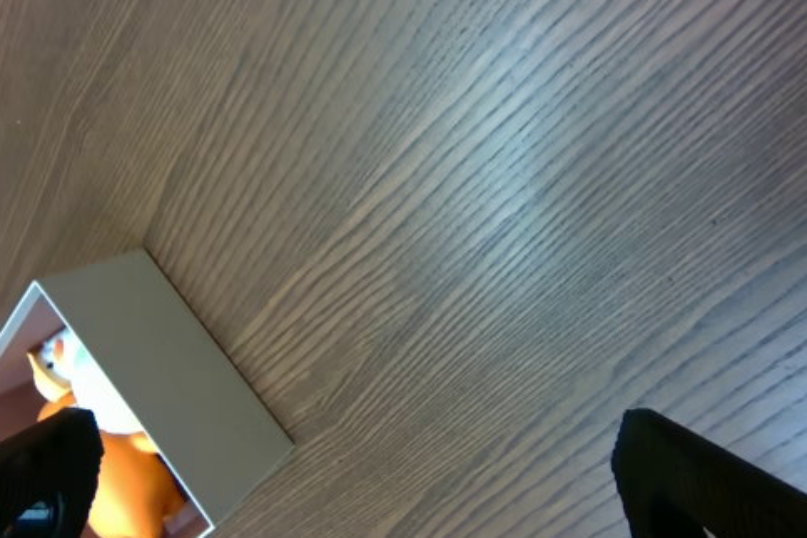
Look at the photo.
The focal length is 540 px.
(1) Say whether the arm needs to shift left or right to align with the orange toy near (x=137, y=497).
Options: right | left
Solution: left
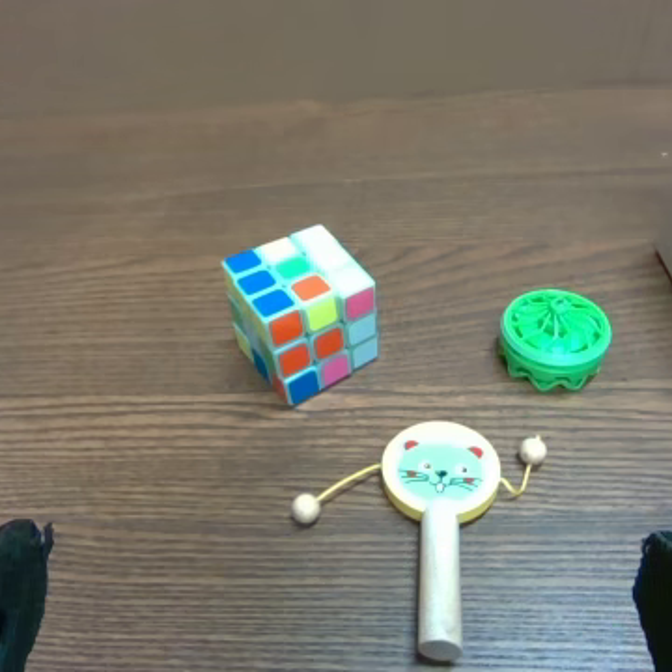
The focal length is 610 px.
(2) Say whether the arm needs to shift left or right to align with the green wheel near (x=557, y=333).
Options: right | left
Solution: right
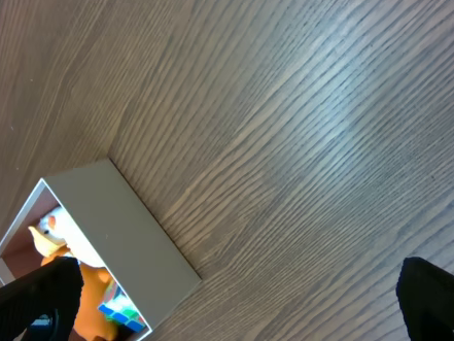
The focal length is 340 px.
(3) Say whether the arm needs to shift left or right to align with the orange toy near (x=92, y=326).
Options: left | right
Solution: left
